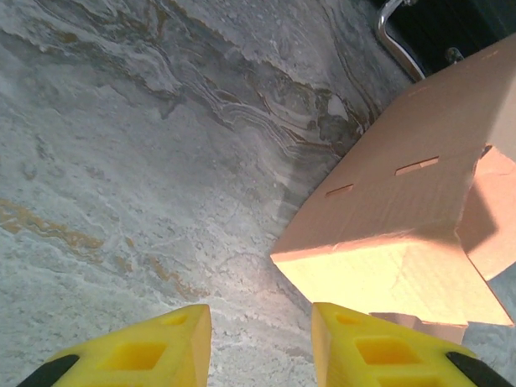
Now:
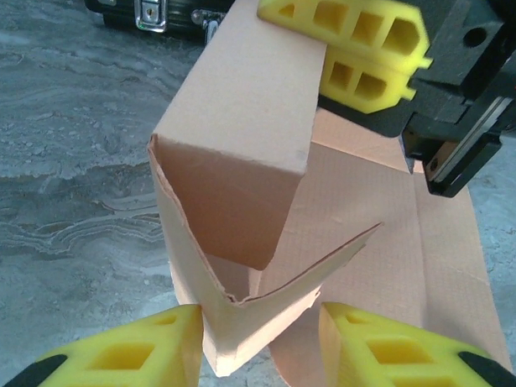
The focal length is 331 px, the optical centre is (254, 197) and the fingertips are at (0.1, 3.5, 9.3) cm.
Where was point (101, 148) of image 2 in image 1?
[276, 47]
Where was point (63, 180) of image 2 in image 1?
[243, 57]
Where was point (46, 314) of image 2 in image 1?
[206, 167]
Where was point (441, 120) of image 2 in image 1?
out of view
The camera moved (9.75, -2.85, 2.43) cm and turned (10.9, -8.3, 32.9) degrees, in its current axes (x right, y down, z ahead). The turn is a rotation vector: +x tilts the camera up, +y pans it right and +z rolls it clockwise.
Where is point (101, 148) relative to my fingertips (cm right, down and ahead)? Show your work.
Same point in image 1: (276, 47)
Lens distortion: small
Without the rotation = (276, 47) rotated by (-10.9, 8.3, -32.9) degrees = (256, 113)
Disparity in x = 256 − 101 = 155 px
Pixels from centre = 256 − 254 = 2 px
Depth = (focal length × move right − pixels from centre × move ahead) / disparity = (331 × 9.75 − 2 × 2.43) / 155 = (3227.25 − 4.86) / 155 = 3222.39 / 155 = 20.8 cm
Right of the camera ≈ -9.8 cm
Down from the camera ≈ -3.2 cm
From the fingertips = (right, down, depth) − fingertips = (-9.8, -3.2, 20.8) − (0.1, 3.5, 9.3) = (-9.9, -6.7, 11.5) cm
Would the fingertips close on that exact spot? no
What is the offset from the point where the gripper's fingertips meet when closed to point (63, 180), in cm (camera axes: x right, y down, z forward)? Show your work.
Same point in image 1: (243, 57)
Lens distortion: small
Without the rotation = (243, 57) rotated by (-10.9, 8.3, -32.9) degrees = (235, 138)
Disparity in x = 235 − 63 = 172 px
Pixels from centre = 235 − 254 = -19 px
Depth = (focal length × move right − pixels from centre × move ahead) / disparity = (331 × 9.75 − (-19) × 2.43) / 172 = (3227.25 − (-46.17)) / 172 = 3273.42 / 172 = 19.0 cm
Right of the camera ≈ -11.1 cm
Down from the camera ≈ -1.0 cm
From the fingertips = (right, down, depth) − fingertips = (-11.1, -1.0, 19.0) − (0.1, 3.5, 9.3) = (-11.2, -4.5, 9.7) cm
Would the fingertips close on that exact spot? no
